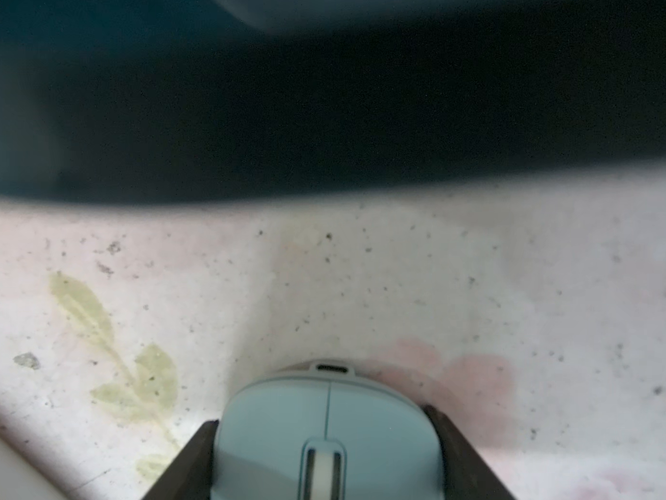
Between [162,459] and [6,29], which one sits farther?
[162,459]

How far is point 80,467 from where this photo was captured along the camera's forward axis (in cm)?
11.8

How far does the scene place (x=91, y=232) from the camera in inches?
3.40

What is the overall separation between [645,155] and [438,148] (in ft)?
0.139

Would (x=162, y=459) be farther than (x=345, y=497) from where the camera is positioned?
Yes

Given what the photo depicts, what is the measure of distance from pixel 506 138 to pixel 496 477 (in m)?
0.067

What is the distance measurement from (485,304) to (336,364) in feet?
0.138

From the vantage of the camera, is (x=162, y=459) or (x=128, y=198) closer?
(x=128, y=198)

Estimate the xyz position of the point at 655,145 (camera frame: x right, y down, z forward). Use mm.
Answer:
(67, -20, 70)

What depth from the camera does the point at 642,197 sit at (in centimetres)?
7.3

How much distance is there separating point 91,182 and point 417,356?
0.320 ft

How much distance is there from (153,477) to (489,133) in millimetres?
150

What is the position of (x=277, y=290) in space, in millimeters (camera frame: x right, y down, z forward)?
(-15, 10, 88)

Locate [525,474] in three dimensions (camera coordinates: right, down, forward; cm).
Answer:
(5.8, 6.4, 10.1)

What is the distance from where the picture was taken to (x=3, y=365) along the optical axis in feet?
0.345

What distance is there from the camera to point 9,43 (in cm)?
7.1

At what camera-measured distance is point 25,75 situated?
74mm

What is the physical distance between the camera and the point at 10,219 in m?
0.087

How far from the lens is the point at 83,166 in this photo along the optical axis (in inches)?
3.17

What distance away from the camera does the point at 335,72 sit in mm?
69

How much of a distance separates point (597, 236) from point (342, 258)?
0.059 metres
